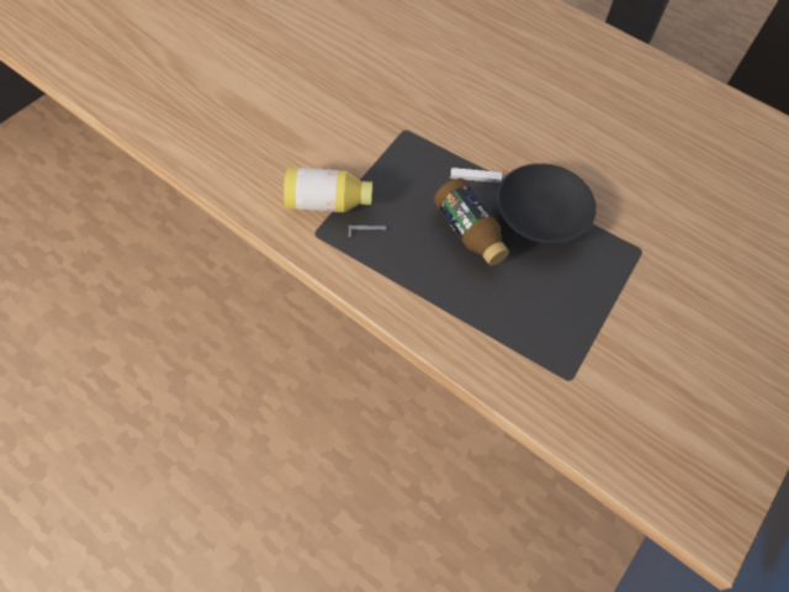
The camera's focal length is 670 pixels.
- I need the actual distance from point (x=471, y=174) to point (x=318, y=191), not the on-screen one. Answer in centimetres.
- around 22cm
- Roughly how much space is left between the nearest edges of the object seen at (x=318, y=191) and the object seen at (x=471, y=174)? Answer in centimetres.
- around 12cm
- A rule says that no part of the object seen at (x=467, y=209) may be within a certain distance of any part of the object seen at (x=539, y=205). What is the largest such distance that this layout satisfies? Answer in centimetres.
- around 1cm
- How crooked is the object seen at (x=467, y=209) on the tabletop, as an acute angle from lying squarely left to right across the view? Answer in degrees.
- around 61 degrees
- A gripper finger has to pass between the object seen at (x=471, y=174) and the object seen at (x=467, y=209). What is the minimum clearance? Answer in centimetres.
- around 3cm
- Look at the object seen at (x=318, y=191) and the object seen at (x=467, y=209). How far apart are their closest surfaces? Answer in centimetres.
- around 8cm
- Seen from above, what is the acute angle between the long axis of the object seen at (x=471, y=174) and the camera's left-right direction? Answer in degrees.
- around 5 degrees
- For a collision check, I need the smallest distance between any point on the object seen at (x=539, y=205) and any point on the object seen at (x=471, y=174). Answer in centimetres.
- around 2cm
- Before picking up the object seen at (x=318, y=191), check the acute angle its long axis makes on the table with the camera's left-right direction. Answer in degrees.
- around 3 degrees
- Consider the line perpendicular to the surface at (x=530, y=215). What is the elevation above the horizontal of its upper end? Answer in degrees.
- around 90 degrees
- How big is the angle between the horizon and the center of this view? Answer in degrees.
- around 60 degrees
